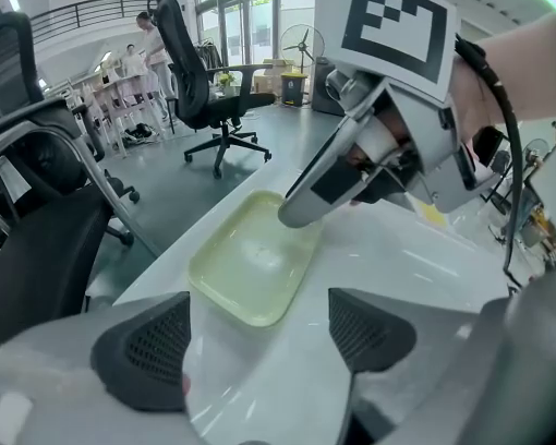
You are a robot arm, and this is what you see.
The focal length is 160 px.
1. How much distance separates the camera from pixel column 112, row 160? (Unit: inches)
43.6 inches
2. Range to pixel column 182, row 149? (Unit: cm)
123.4 centimeters
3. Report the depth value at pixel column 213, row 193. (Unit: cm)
88.6 centimeters
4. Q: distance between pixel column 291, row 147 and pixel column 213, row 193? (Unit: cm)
79.7 centimeters
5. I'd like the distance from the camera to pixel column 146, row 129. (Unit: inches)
56.3 inches
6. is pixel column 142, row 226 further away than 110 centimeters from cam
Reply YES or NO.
NO
